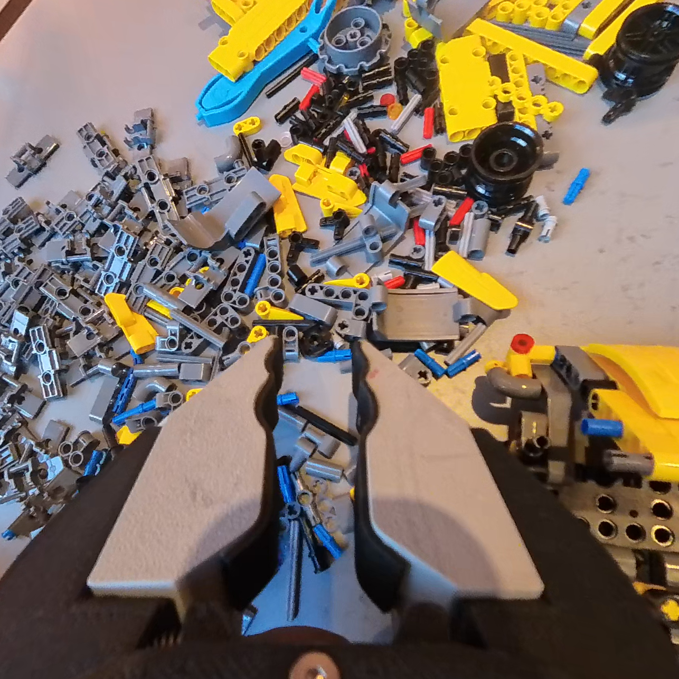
Please give distance of the surface at (463, 450) from the partly built yellow vehicle model at (668, 425).
~60 millimeters
Please give distance of the surface at (382, 80) from the surface at (69, 177).
~190 millimeters
Please give distance of the surface at (562, 431) from the surface at (468, 544).
~90 millimeters
Please give distance of the surface at (51, 88) from the surface at (514, 58).
~280 millimeters
Which of these two is further from the camera: the partly built yellow vehicle model at (668, 425), the surface at (468, 544)?
The partly built yellow vehicle model at (668, 425)
What's the distance to the surface at (51, 88) from the camera position?
~287 millimeters
Depth estimate for the surface at (463, 450), please.
~88 millimeters
